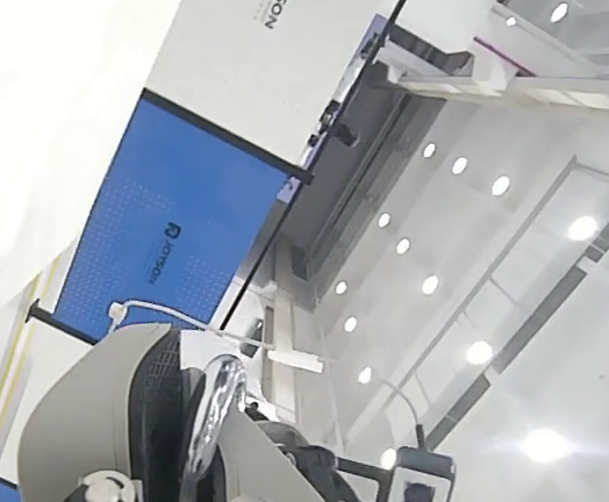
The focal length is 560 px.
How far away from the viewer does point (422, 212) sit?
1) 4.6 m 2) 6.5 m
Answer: 2
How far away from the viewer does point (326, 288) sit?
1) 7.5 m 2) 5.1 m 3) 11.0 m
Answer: 1
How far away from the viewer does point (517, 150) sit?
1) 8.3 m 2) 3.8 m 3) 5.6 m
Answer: 3
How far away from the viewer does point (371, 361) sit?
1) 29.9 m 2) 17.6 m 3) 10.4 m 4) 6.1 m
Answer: 4
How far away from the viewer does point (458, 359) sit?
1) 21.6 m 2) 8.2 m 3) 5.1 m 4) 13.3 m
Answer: 3
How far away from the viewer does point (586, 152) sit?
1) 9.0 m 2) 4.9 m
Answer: 2
